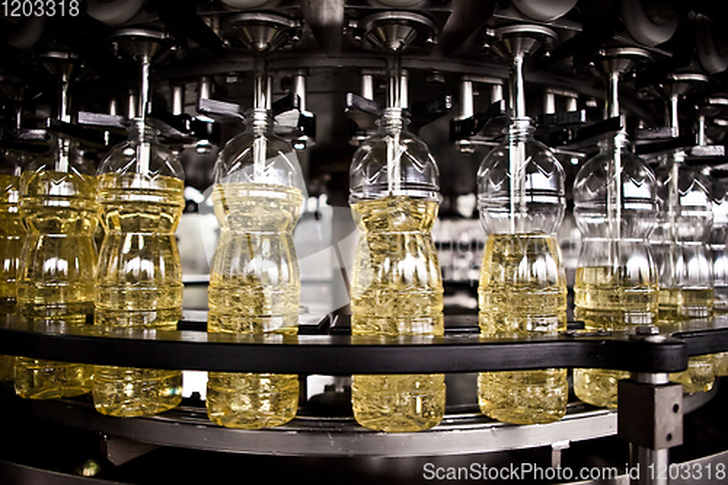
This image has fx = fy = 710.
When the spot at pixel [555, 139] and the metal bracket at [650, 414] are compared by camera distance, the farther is the spot at pixel [555, 139].
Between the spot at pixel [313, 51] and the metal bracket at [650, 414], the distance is 464 mm.
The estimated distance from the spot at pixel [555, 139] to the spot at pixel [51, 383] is 563 mm.
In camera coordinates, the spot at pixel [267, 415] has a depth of 583 mm.
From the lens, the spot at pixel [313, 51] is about 727 mm away.
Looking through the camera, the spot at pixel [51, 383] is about 661 mm away.
